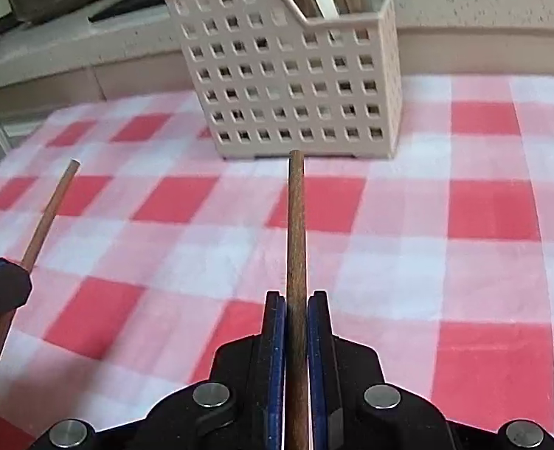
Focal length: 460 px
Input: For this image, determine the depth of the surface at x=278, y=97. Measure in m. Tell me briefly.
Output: Maybe 0.309 m.
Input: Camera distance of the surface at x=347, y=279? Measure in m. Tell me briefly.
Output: Somewhere near 0.242 m.
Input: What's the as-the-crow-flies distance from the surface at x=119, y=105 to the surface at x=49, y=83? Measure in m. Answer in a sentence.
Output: The distance is about 0.154 m.
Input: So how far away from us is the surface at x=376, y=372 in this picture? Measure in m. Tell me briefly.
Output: Looks like 0.091 m.
